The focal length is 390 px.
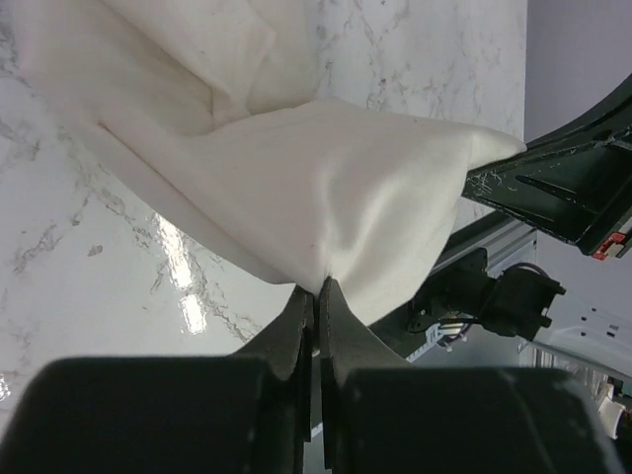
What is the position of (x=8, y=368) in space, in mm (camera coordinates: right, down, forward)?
(-217, 90, 265)

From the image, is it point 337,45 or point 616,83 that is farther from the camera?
point 616,83

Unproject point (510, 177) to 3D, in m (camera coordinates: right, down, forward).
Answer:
(0.114, -0.037, 0.234)

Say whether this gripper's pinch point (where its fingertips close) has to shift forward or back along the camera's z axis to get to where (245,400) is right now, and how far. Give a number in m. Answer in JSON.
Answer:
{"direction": "back", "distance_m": 0.116}

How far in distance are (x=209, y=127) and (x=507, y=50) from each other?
52.0 centimetres

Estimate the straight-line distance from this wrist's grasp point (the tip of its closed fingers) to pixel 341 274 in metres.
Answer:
0.010

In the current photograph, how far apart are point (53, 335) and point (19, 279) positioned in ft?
0.156

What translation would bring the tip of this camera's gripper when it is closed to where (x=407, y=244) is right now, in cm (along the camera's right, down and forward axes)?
(4.0, -1.6, 2.3)

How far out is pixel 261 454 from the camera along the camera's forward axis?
0.129 ft

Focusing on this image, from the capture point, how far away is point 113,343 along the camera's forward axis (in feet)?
1.004

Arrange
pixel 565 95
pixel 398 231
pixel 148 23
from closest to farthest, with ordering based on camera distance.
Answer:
pixel 398 231 → pixel 148 23 → pixel 565 95

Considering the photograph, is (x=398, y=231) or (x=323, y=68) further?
(x=323, y=68)

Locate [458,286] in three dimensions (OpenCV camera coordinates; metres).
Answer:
(0.199, 0.070, 0.560)

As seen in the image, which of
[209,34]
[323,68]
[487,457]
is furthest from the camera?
[323,68]

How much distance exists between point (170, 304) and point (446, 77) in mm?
441

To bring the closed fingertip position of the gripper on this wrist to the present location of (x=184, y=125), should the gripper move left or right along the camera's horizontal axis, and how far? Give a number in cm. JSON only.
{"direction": "left", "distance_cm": 9.9}

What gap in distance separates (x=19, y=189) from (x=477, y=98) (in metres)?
0.560

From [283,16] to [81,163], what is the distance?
0.211m

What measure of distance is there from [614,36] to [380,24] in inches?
16.81

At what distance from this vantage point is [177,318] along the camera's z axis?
33.7cm

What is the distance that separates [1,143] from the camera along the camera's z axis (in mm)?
241

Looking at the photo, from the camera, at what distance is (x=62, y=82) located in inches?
9.60

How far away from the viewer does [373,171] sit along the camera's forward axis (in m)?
0.175

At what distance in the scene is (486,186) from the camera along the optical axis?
0.239m

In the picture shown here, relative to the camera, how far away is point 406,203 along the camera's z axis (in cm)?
17.5

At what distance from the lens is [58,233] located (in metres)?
0.269
